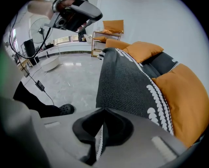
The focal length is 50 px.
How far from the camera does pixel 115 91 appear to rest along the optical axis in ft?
0.588

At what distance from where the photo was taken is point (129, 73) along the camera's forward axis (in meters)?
0.267

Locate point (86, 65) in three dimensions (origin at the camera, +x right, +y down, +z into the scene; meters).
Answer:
(-0.374, -0.384, 0.989)

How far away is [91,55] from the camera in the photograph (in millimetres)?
1351

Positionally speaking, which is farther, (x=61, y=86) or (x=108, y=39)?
(x=108, y=39)

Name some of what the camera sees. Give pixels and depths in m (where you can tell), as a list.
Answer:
- blanket (127,81): 0.219 m
- floor cable (40,86)
- orange cushion (112,25)

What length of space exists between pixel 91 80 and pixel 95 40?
1053mm

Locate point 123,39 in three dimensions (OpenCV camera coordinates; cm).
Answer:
(56.2, -130.3, 112.9)

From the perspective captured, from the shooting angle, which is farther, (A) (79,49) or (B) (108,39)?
(A) (79,49)

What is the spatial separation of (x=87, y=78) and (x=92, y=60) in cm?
66.9

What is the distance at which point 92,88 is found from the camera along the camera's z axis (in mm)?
645

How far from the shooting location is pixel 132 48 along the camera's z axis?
564 mm

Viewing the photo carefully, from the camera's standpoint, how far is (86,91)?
598mm

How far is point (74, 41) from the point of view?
1.179 meters

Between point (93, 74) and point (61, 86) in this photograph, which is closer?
point (61, 86)

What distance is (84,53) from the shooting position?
1470 millimetres

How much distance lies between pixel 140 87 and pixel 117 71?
0.462 feet

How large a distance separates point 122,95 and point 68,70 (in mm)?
1028
